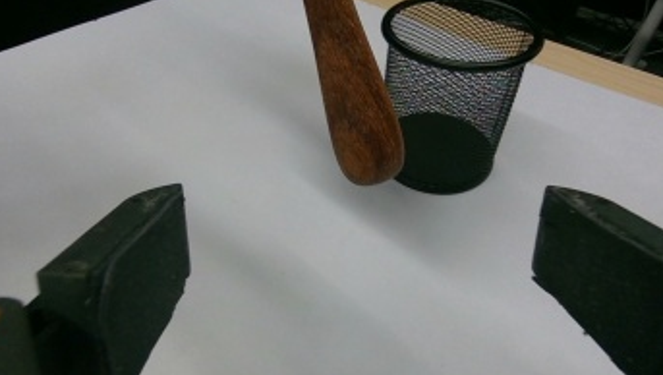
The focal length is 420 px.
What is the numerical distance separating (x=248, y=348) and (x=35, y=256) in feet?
0.484

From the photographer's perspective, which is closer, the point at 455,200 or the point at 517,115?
the point at 455,200

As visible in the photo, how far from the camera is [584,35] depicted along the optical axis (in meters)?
1.677

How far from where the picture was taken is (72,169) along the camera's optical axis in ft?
0.985

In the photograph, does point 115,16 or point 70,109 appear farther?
point 115,16

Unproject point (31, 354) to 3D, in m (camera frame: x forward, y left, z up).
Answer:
(0.049, 0.035, -0.020)

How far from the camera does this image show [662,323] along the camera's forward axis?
0.062m

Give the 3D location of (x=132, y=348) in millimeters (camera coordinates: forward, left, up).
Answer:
(68, 32, -26)

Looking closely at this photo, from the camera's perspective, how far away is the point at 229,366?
0.205 meters

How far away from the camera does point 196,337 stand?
0.215 meters

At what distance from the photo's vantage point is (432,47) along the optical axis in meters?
0.283

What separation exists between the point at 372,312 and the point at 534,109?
228 mm

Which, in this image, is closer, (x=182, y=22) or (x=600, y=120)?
(x=600, y=120)

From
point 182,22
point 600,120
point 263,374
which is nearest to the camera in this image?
point 263,374

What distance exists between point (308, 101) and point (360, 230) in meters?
0.142

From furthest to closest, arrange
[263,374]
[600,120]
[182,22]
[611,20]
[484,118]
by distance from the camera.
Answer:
1. [611,20]
2. [182,22]
3. [600,120]
4. [484,118]
5. [263,374]

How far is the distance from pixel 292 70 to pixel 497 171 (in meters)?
0.203

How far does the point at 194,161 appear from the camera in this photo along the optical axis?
0.306 m

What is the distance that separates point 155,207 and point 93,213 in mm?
232

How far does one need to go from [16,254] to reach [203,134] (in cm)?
14.4

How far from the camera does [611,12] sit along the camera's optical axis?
1.618m

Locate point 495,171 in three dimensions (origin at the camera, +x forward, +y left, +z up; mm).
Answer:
(296, -115, 12)

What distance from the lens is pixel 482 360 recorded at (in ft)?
0.677
